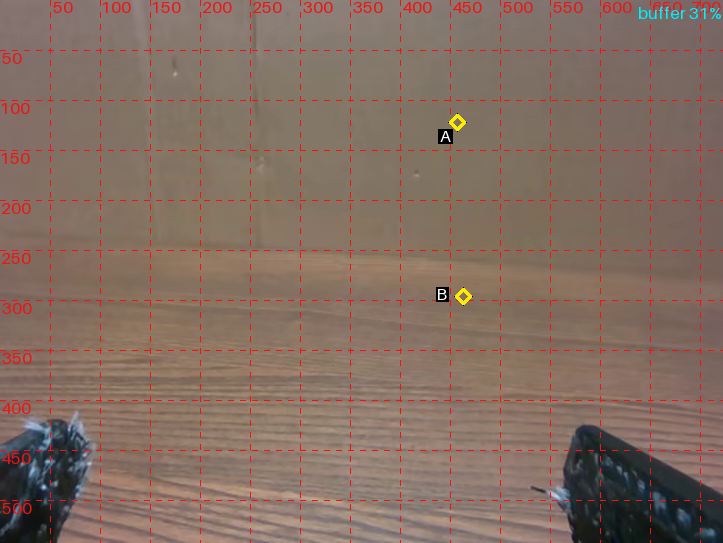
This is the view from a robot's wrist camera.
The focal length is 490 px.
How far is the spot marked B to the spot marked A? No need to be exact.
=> 20 centimetres.
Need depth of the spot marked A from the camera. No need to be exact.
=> 57 centimetres.
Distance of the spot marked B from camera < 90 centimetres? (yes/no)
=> Yes.
